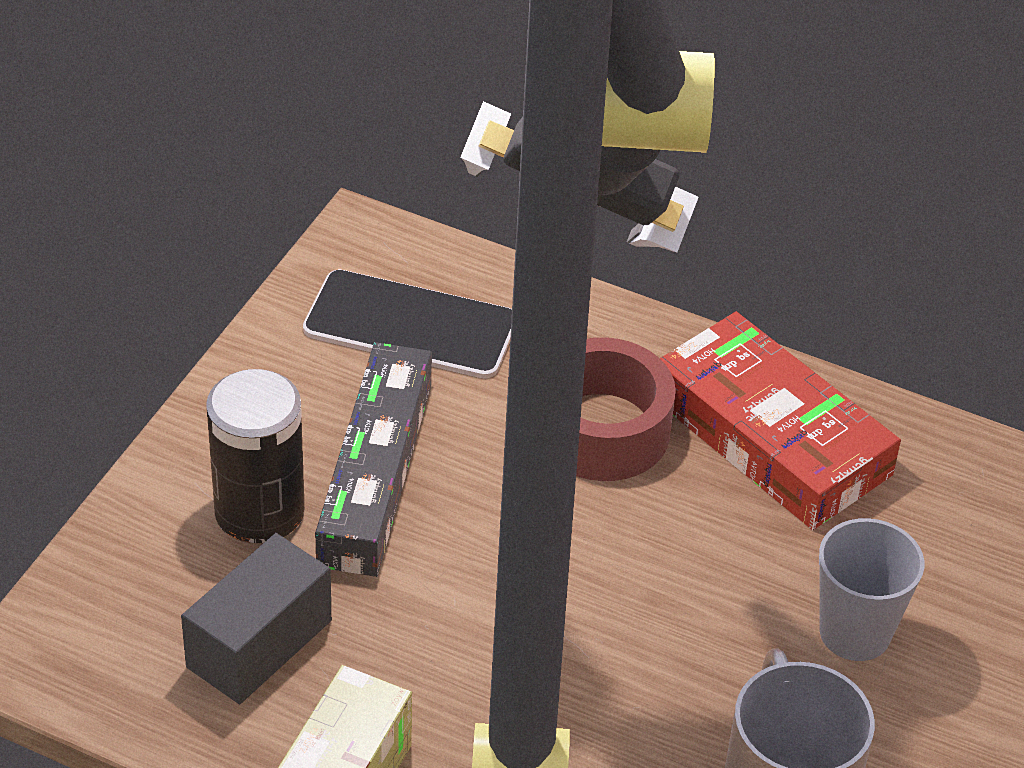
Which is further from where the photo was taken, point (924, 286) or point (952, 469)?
point (924, 286)

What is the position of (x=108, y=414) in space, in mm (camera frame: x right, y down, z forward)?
(-507, 38, 3068)

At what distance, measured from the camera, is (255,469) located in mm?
1714

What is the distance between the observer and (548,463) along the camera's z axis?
136.8cm

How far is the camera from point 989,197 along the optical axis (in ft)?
11.218

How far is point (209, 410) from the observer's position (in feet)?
5.592

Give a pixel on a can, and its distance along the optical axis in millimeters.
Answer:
[256, 455], 1704 millimeters

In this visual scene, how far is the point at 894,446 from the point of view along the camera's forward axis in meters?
1.817

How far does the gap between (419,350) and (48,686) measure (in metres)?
0.388

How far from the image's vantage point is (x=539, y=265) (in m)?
1.296

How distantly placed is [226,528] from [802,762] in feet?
1.468

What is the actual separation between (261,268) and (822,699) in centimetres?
178.1

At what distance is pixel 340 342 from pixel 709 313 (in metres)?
1.379

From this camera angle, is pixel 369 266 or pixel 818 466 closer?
pixel 818 466

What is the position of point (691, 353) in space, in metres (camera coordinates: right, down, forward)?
(0.138, -0.023, 1.871)

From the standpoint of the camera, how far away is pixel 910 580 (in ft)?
5.570

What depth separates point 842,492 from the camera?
1801 millimetres

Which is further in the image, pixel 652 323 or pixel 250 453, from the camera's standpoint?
pixel 652 323
